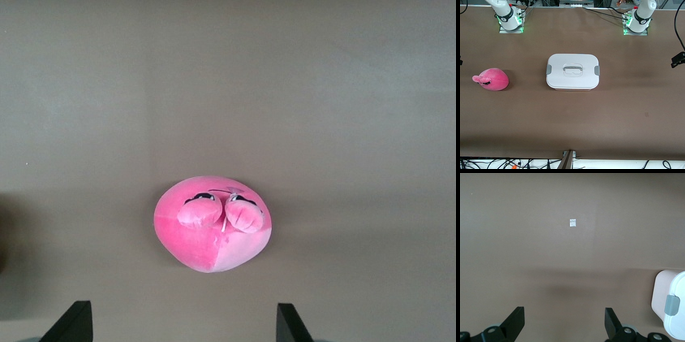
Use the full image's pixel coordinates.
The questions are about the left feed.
aligned with the toy located at column 212, row 223 within 40 mm? Answer: Yes.
What is the depth value of the toy located at column 212, row 223, in mm? Tell me briefly. Answer: The camera is 420 mm from the toy located at column 212, row 223.
